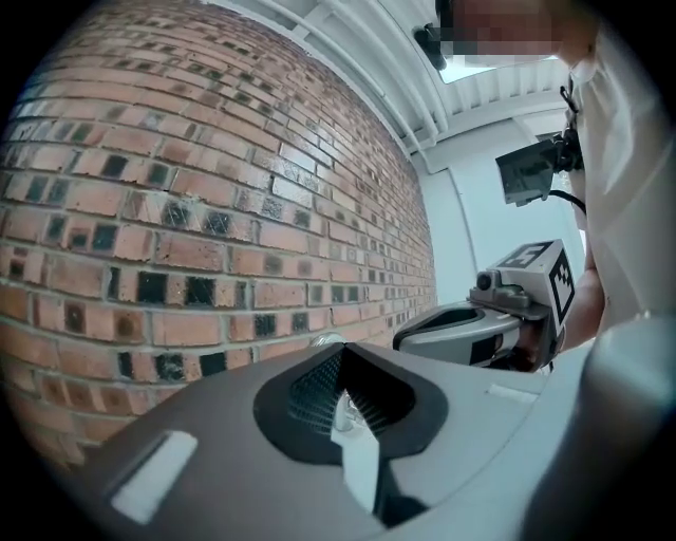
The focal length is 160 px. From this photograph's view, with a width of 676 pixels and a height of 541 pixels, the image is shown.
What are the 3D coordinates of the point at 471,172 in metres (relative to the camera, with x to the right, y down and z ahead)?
(1.268, -0.918, 1.131)

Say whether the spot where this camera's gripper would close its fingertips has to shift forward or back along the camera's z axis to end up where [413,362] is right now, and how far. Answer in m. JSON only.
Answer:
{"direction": "back", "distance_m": 0.035}

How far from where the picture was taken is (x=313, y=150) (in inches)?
16.66

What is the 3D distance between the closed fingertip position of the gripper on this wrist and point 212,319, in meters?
0.24

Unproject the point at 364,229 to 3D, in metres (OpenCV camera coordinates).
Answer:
(0.093, -0.140, 0.567)

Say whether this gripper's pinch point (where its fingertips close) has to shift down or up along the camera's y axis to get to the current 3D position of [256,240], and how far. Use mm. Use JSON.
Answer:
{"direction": "up", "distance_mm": 107}

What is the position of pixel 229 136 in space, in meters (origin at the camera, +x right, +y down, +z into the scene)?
(-0.236, -0.284, 0.244)

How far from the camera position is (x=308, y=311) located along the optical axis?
35.6 centimetres

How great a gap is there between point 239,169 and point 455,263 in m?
1.57

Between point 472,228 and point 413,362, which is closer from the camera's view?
point 413,362

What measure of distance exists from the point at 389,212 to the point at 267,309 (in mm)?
696

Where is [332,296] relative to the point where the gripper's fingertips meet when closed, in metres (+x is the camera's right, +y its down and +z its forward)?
(-0.027, 0.021, 0.304)

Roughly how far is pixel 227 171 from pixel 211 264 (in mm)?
185

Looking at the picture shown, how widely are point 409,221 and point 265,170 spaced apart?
0.91 meters

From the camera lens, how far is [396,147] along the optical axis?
111.7 cm

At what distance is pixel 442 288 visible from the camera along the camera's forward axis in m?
1.28

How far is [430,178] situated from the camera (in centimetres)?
140.2

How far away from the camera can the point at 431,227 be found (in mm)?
1375

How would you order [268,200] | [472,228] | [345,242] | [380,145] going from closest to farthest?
1. [268,200]
2. [345,242]
3. [380,145]
4. [472,228]

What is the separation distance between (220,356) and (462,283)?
62.57 inches

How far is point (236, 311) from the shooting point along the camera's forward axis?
0.24 meters

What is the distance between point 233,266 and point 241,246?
40 mm

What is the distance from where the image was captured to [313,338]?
0.35 m

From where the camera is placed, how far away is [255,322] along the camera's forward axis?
266 millimetres

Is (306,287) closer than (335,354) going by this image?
No

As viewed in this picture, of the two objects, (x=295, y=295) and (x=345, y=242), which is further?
(x=345, y=242)

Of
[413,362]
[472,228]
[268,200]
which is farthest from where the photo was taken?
[472,228]
